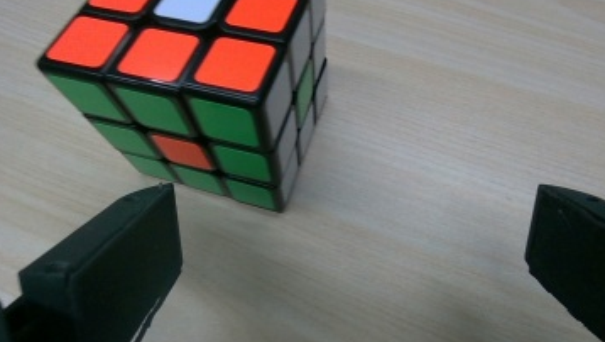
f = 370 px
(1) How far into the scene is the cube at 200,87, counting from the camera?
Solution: 3.2 in
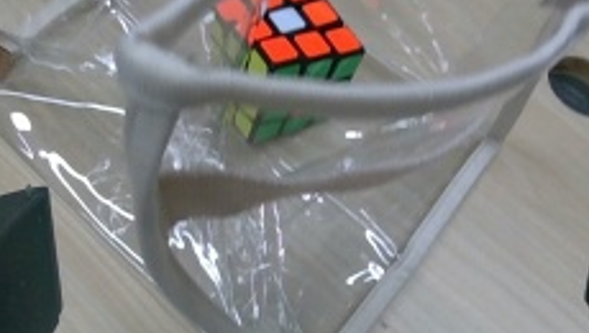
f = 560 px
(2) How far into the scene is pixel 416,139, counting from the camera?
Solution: 12.8 in
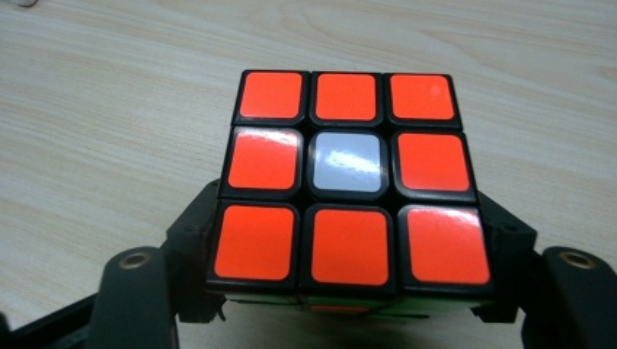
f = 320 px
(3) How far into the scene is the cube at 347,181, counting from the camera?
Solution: 2.7 in
